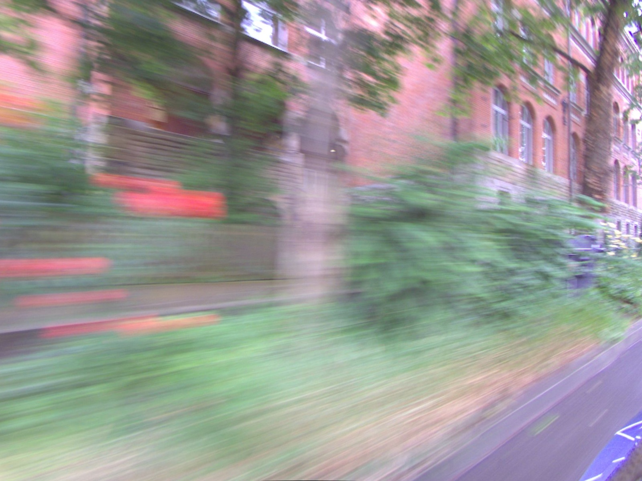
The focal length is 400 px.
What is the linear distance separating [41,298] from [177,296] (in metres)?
1.84

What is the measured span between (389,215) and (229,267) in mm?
3627

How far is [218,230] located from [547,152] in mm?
19970

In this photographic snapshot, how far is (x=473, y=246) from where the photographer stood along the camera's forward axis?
4.45 m

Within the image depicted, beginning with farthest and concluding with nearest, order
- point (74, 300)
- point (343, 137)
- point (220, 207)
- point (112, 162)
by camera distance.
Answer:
point (112, 162)
point (220, 207)
point (74, 300)
point (343, 137)

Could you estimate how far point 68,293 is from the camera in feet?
17.6

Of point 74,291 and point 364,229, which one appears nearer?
point 364,229

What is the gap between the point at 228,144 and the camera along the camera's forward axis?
8.48m

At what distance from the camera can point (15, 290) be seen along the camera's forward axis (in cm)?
499

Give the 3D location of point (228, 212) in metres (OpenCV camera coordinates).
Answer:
(-1.79, -0.53, 7.66)

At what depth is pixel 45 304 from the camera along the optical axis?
16.9 feet

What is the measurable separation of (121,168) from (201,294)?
823 centimetres

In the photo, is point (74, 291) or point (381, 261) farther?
point (74, 291)

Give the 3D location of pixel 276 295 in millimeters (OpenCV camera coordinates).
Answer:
(-844, 1010, 7580)

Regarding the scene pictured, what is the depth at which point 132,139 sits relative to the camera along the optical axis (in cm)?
1314

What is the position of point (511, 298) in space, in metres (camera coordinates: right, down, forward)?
(3.01, 0.88, 6.39)

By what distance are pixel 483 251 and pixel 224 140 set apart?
18.1 ft

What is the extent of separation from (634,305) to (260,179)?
12701 mm

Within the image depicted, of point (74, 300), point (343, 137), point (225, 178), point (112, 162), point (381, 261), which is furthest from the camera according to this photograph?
point (112, 162)

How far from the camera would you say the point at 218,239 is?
7.02 m

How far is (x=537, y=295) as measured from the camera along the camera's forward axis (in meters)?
5.79

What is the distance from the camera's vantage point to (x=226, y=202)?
8.37 meters
